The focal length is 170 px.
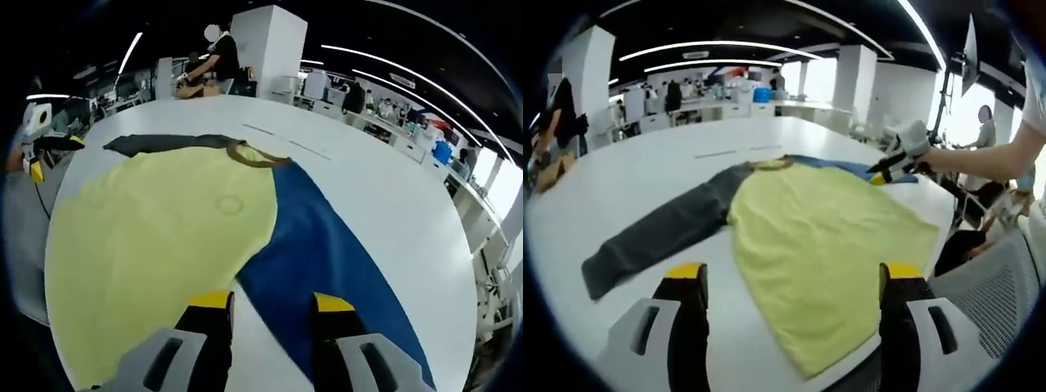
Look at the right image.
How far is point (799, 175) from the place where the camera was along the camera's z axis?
1.344ft

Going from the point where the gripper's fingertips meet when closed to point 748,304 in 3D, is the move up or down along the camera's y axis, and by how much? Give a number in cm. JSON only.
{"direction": "down", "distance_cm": 7.3}

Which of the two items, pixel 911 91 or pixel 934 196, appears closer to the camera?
pixel 934 196

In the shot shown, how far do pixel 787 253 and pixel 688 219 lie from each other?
0.169 meters

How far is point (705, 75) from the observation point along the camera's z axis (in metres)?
4.212

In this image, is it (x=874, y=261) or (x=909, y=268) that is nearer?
(x=909, y=268)

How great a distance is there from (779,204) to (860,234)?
0.151 meters

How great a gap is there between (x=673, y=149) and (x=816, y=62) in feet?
18.778

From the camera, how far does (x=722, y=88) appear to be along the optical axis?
439.6 centimetres

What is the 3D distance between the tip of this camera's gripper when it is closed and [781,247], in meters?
0.115

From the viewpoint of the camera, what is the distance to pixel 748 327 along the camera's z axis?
137 mm

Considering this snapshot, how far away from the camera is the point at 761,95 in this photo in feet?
7.327

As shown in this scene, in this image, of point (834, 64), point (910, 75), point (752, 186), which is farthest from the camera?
point (834, 64)

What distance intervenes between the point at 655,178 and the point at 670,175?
4.7 cm

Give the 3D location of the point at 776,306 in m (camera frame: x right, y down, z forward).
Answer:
(-0.017, 0.125, 0.162)

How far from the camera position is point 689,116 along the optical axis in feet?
12.066

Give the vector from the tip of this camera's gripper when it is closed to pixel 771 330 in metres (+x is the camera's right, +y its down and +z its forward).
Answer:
(-0.019, 0.091, 0.013)

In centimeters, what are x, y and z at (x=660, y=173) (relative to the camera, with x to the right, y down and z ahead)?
(-35.0, -5.3, 36.5)

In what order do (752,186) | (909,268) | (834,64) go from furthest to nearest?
(834,64), (752,186), (909,268)

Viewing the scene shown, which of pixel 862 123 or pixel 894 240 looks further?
pixel 862 123

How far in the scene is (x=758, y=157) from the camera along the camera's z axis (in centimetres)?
49.0

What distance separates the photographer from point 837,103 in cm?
381.8

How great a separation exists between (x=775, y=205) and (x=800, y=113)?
9.471ft

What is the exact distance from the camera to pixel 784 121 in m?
1.007

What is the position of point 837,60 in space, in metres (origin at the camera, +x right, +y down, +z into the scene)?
(1.300, -3.823, 3.768)

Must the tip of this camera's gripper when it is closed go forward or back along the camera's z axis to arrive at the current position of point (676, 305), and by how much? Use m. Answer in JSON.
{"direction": "back", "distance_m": 0.070}

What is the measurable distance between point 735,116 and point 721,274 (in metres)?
2.373
